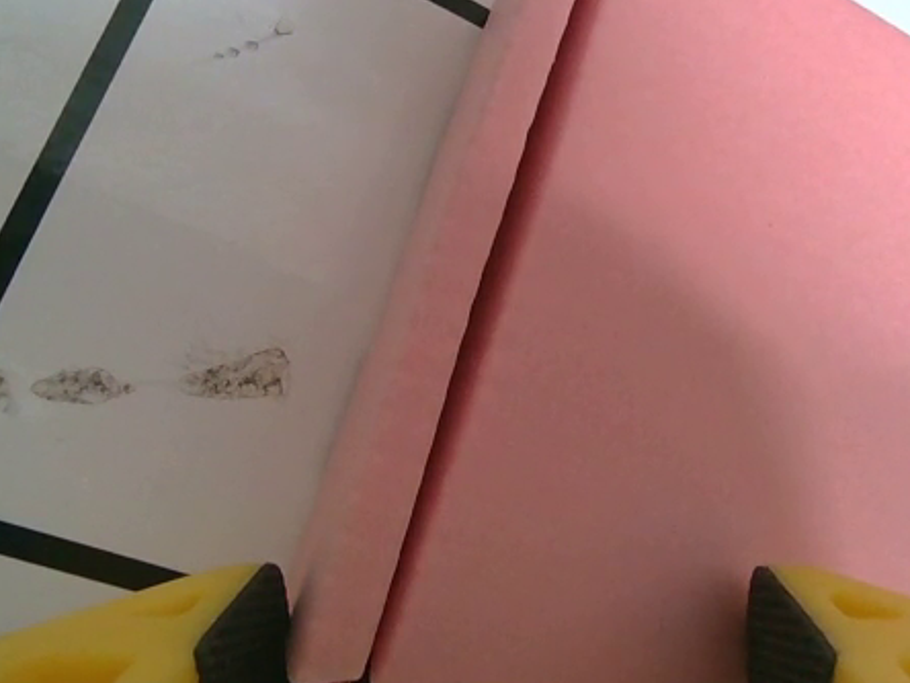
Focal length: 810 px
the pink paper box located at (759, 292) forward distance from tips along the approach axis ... 2 centimeters.
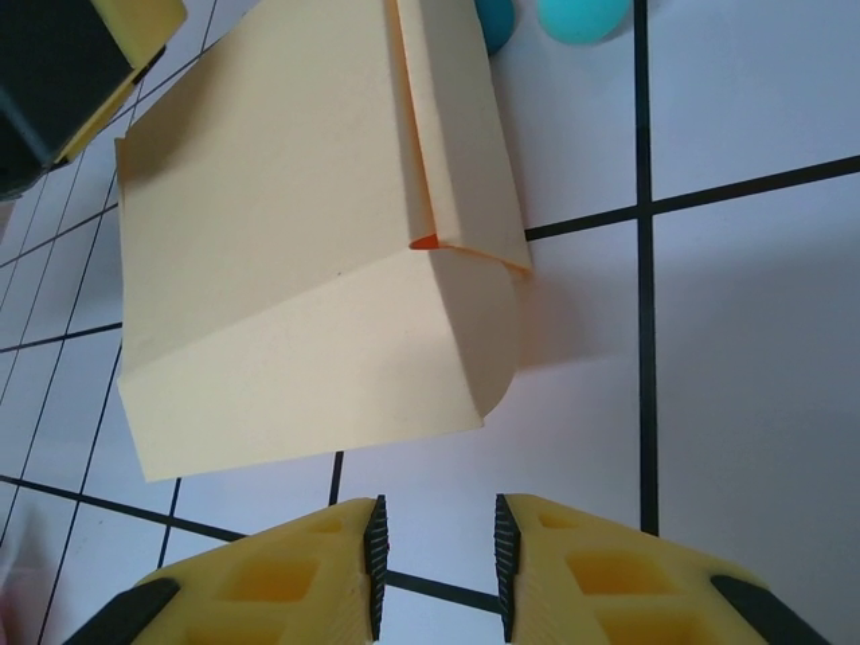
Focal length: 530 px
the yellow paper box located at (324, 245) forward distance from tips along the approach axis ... 6 centimeters.
